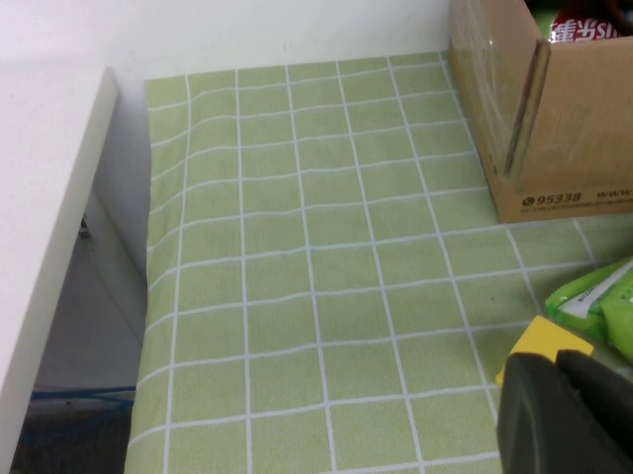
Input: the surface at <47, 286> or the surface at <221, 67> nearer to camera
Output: surface at <47, 286>
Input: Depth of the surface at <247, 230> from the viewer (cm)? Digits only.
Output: 47.0
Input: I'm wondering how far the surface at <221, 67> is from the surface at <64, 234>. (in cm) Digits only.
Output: 24.5
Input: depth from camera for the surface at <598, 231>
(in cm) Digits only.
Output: 44.4
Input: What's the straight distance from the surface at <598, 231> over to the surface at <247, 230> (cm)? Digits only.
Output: 26.3
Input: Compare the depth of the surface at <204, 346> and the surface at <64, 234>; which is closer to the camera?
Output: surface at <204, 346>
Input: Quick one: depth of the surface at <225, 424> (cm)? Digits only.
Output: 37.0
